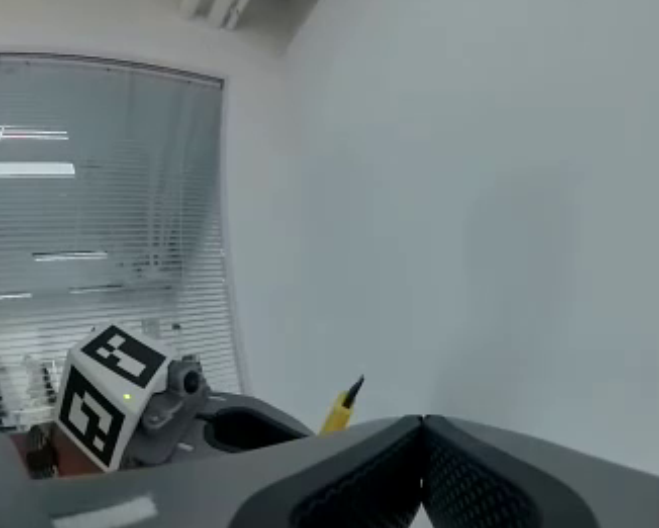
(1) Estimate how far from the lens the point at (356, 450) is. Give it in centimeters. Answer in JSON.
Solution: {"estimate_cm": 7.9}
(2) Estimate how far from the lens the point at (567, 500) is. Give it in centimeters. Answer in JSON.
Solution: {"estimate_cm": 4.1}
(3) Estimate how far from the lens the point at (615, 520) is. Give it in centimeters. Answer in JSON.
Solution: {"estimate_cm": 3.0}
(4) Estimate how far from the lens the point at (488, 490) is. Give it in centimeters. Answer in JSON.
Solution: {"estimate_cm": 5.9}
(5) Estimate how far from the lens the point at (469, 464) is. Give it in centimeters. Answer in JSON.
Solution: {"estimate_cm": 6.7}
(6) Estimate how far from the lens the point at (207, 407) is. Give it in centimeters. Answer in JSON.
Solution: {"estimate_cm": 24.8}
